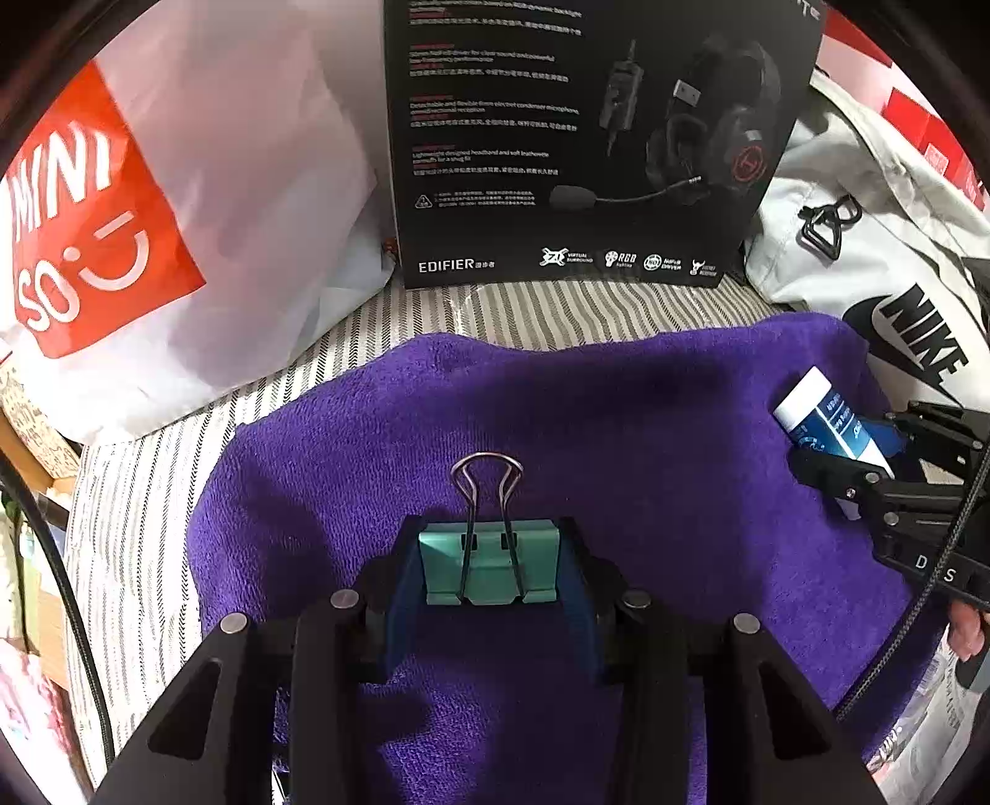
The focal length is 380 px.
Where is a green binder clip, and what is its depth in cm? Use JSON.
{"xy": [503, 563], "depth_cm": 10.4}
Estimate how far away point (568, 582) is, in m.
0.09
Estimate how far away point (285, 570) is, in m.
0.10
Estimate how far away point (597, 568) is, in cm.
8.6
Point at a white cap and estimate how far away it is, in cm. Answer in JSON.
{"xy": [799, 404], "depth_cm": 13.4}
